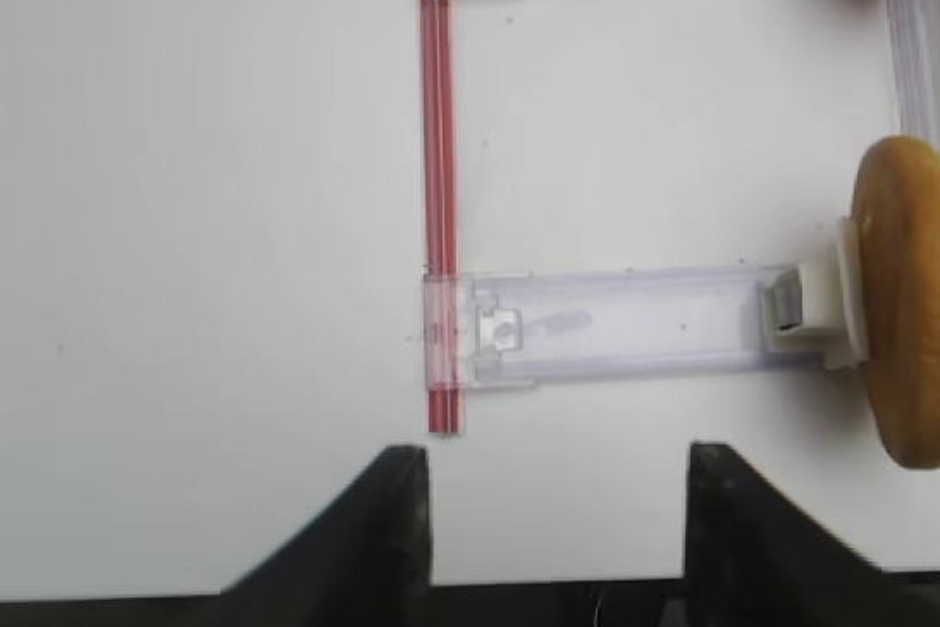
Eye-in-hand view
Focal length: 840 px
Prompt: If I'm looking through this camera, how far away is the red strip at column 445, row 402?
Response: It's about 283 millimetres away.

Prompt: how much to nudge the hand left or right for the red strip at column 445, row 402
Response: 36 millimetres to the left, more or less.

